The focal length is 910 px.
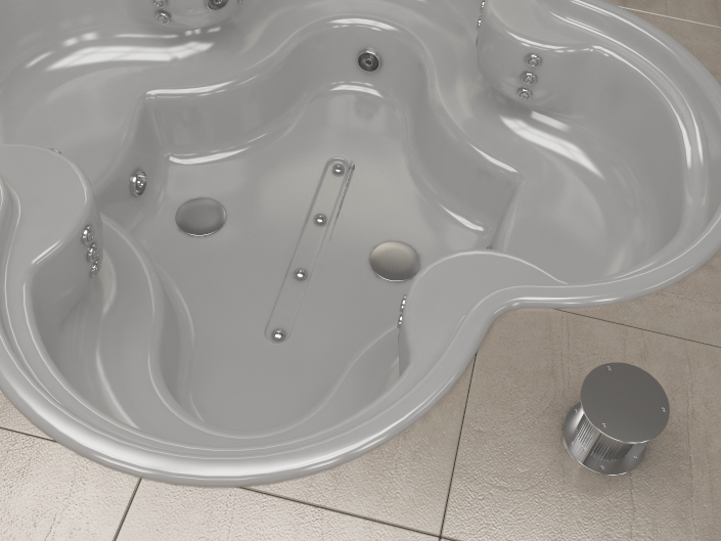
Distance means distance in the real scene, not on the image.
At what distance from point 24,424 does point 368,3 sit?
184 cm

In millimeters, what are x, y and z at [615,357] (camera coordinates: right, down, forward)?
(481, 164, 1698)

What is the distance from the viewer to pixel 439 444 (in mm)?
1576

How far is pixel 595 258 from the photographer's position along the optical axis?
234 cm

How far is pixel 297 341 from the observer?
2.43 meters

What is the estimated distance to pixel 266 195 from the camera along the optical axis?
273 centimetres

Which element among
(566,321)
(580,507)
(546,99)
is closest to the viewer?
(580,507)

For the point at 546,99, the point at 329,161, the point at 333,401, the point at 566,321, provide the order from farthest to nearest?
1. the point at 329,161
2. the point at 546,99
3. the point at 333,401
4. the point at 566,321

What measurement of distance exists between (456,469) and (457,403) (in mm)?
127

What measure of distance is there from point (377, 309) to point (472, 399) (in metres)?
0.90

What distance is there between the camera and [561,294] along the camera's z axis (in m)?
1.75

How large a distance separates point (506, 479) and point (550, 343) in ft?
0.97

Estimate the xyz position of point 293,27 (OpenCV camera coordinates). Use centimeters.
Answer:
(-21, -76, 281)

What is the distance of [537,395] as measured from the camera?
1.64m

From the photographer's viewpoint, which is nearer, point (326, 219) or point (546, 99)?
point (546, 99)

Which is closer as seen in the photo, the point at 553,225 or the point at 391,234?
the point at 553,225

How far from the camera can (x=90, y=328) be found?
2.10 metres

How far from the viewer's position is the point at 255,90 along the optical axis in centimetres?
272

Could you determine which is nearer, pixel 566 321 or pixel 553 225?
pixel 566 321

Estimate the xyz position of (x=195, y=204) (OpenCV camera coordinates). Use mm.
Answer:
(-483, -196, 2684)

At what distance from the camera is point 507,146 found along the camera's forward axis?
2557 millimetres

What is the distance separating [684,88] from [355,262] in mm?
1000

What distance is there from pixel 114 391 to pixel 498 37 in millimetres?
1303
